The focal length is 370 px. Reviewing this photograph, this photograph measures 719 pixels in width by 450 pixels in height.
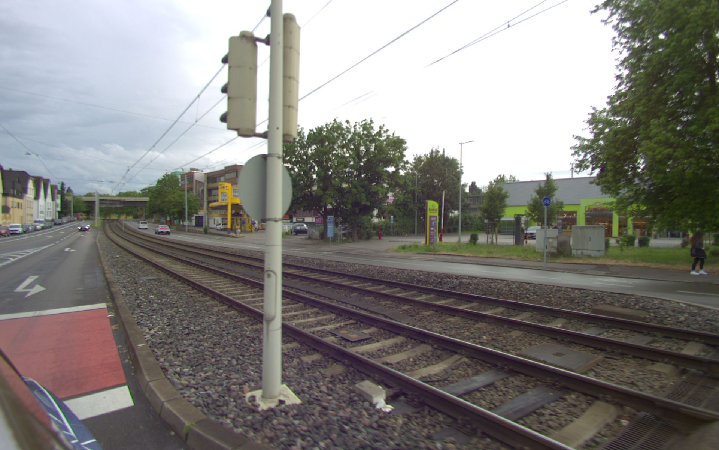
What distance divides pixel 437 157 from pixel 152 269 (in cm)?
4599

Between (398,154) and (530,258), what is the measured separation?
21896 millimetres

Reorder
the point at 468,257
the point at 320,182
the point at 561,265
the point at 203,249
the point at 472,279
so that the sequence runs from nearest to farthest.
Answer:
the point at 472,279, the point at 561,265, the point at 468,257, the point at 203,249, the point at 320,182

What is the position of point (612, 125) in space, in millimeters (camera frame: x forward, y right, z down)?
(15679, 10866, -3987)

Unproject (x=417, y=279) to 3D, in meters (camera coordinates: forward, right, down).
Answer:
(11.24, 1.92, 1.61)

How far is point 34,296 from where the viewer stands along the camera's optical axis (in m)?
8.52

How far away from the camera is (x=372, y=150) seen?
117ft

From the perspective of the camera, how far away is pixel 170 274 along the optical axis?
1386cm

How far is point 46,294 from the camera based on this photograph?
27.9 feet

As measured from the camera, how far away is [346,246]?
109 ft

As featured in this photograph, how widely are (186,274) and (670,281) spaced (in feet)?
56.5

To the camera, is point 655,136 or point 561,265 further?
point 561,265

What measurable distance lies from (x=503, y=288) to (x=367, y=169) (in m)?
27.1

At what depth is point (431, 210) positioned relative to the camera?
29598mm

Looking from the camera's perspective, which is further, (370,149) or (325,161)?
(325,161)

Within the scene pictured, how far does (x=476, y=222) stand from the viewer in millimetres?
69203

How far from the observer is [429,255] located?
23.2 m

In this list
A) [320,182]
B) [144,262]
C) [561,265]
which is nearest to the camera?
[561,265]

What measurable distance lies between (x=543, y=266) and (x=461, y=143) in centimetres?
1641

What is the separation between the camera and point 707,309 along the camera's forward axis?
6.52 meters

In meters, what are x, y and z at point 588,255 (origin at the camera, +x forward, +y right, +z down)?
(18.71, 11.77, 1.56)

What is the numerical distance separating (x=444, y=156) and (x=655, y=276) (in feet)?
143

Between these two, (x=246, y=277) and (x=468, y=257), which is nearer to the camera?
(x=246, y=277)
